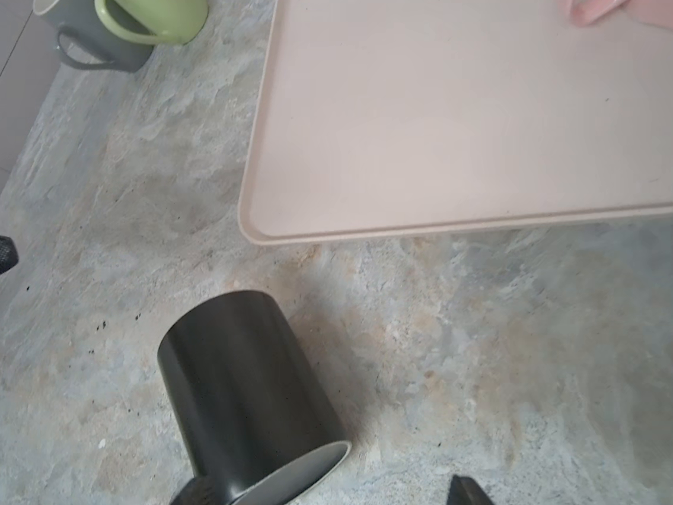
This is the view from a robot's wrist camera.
Tell me if the dark cylinder would slide into a 10 cm opening without touching the sides.
yep
what is distance of the dark cylinder to the camera
I need it in centimeters. Tell me briefly.
Seen from the camera, the dark cylinder lies at a depth of 20.4 cm.
How long is the dark cylinder at its longest point? I need it in centimeters. Tell me briefly.
In the real world, the longest dimension of the dark cylinder is about 12.3 cm.
